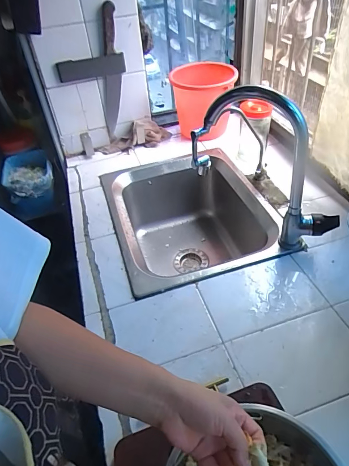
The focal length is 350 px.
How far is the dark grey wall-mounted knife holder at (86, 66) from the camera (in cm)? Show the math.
Edge pixels: (57, 74), (125, 63)
Real span: about 19.7 cm
Span in pixels = sqrt((125 - 57)^2 + (74 - 63)^2) = 69 px
Depth = focal length * real span / span in pixels = 350 * 19.7 / 69 = 99.9 cm
